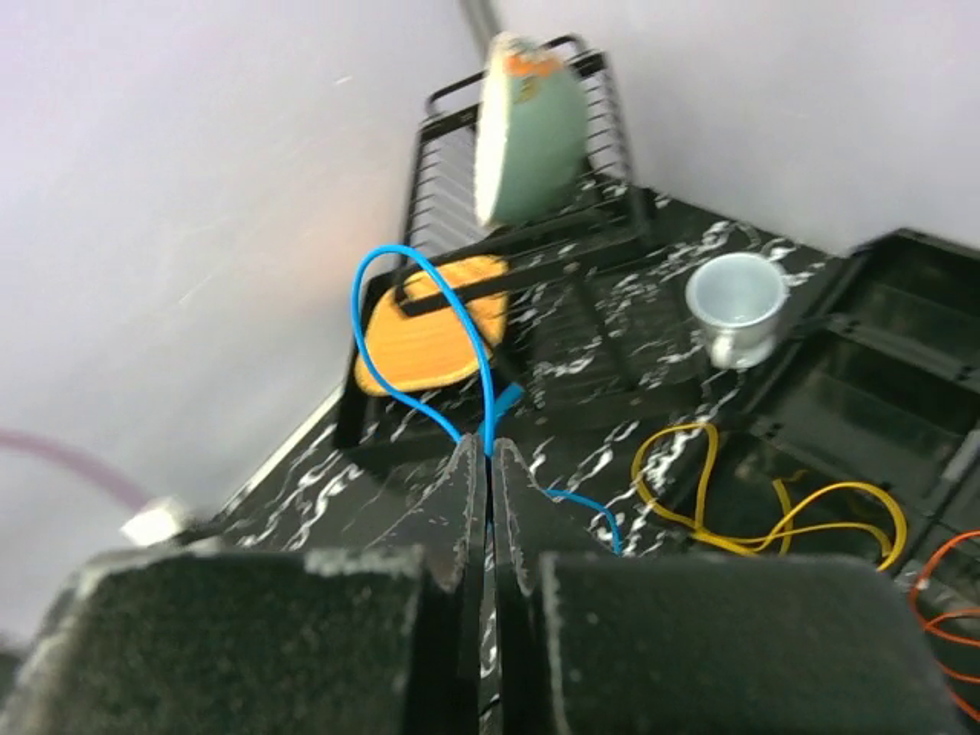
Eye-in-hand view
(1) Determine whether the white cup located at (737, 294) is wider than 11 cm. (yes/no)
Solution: No.
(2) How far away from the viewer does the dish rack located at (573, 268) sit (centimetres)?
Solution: 43.6
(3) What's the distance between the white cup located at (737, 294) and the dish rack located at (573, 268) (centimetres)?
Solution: 24.5
